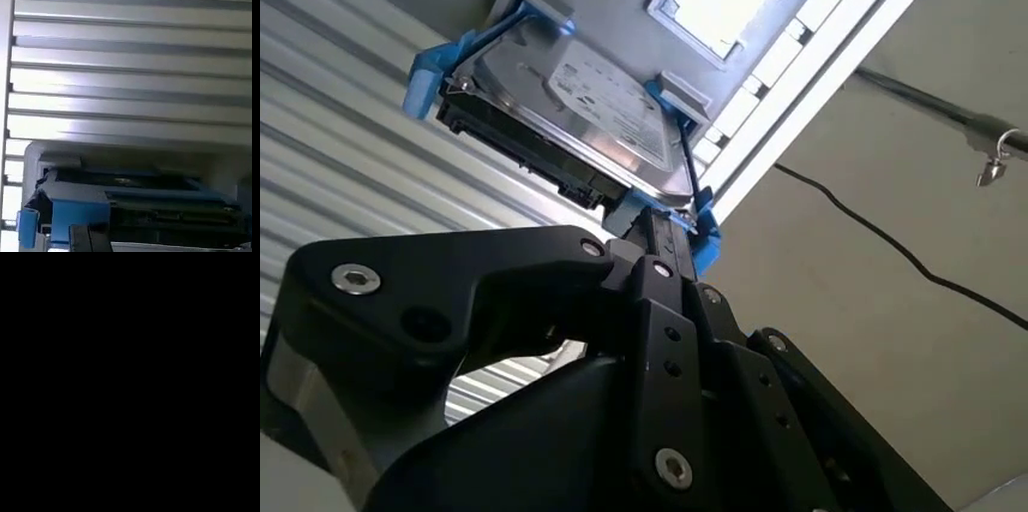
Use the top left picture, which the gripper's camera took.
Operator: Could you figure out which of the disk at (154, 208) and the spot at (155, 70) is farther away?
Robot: spot at (155, 70)
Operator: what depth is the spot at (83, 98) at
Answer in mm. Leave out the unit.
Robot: 339
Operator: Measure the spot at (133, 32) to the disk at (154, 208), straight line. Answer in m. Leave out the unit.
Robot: 0.188
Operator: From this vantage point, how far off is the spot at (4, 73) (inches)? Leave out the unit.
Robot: 13.0
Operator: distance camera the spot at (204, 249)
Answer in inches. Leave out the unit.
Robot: 7.6
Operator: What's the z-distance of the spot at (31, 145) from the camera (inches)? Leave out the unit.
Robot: 13.1
